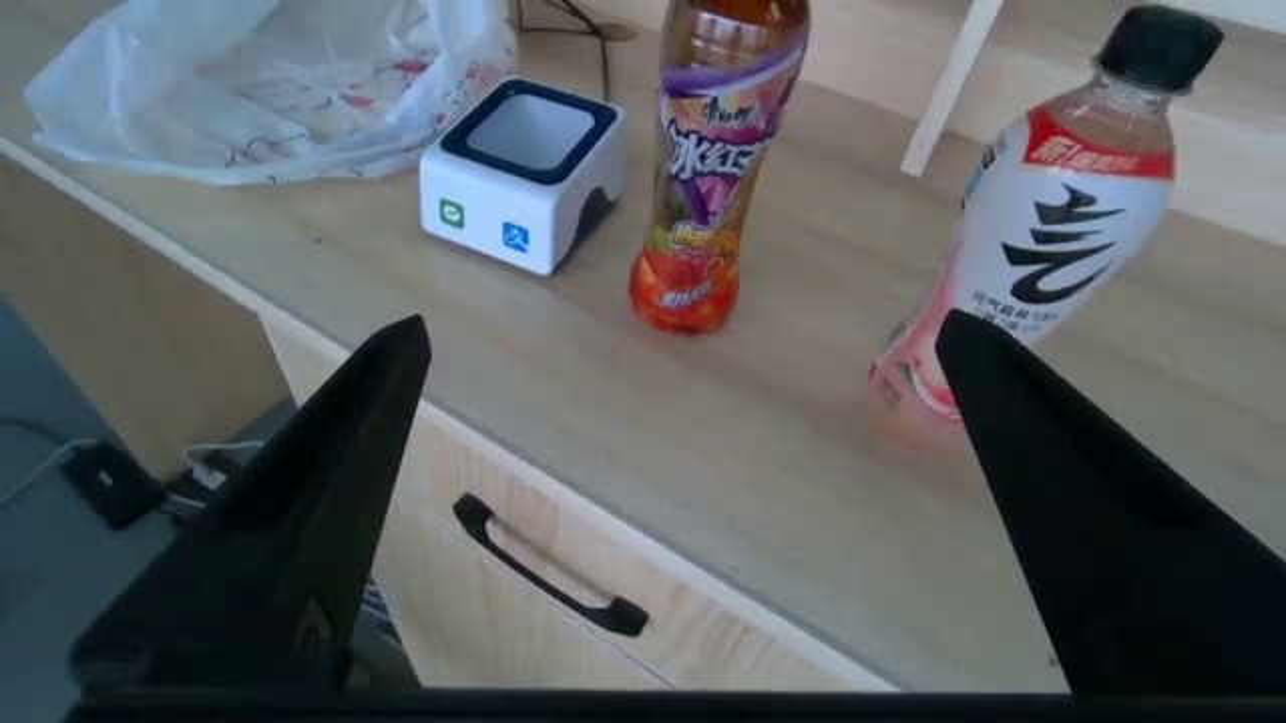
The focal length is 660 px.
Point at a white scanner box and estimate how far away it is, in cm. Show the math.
Location: (525, 167)
Edges: (438, 140), (612, 203)
Size in the image = sqrt((612 - 438)**2 + (203 - 140)**2) = 185 px
Actual size ~ 11.7 cm
Depth = focal length * actual size / size in the image = 660 * 11.7 / 185 = 41.7 cm
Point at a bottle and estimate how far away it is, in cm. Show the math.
Location: (1069, 187)
Edges: (982, 155), (1108, 277)
Size in the image = sqrt((1108 - 982)**2 + (277 - 155)**2) = 175 px
Actual size ~ 6.2 cm
Depth = focal length * actual size / size in the image = 660 * 6.2 / 175 = 23.4 cm
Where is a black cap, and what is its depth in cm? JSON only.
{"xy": [1162, 43], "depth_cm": 20.0}
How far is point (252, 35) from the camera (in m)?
0.561
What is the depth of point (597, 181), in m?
0.417
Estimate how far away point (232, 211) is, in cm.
43.3
